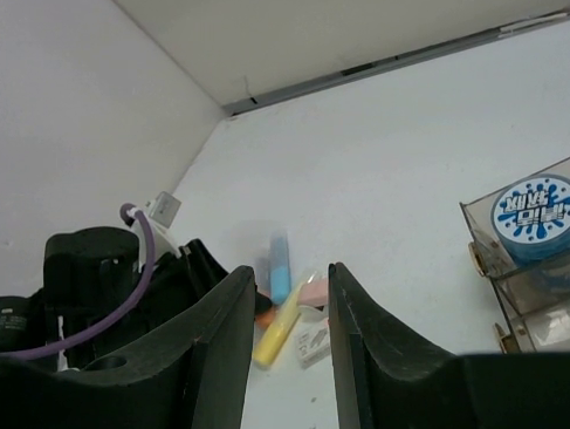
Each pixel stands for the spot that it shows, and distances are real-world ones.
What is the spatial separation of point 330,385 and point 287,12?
580 millimetres

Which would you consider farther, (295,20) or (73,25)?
(73,25)

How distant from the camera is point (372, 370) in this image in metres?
0.067

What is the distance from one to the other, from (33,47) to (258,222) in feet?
1.617

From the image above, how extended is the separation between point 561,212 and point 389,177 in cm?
25.9

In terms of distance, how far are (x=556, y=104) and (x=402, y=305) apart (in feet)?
0.859

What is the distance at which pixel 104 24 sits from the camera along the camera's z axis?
871 mm

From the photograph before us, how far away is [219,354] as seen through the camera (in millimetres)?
91

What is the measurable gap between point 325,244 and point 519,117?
25.5cm

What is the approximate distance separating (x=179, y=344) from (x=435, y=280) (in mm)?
379

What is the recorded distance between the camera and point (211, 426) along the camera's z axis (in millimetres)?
84

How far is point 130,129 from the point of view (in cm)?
90.0

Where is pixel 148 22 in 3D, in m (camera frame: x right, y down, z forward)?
(-0.265, -0.371, 0.905)

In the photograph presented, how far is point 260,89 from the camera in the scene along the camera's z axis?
0.936m

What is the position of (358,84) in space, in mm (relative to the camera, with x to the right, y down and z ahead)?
(119, -208, 739)

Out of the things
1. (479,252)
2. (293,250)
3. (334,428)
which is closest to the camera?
(479,252)

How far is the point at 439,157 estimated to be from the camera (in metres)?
0.521

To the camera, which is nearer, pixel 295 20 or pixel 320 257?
pixel 320 257

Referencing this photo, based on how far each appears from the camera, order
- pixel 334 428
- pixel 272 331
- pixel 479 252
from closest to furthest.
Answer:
pixel 479 252
pixel 334 428
pixel 272 331

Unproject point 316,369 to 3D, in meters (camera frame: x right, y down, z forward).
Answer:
(0.031, 0.152, 0.452)

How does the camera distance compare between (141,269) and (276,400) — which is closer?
(141,269)

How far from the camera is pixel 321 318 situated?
486 millimetres

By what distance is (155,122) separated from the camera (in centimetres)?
93.5
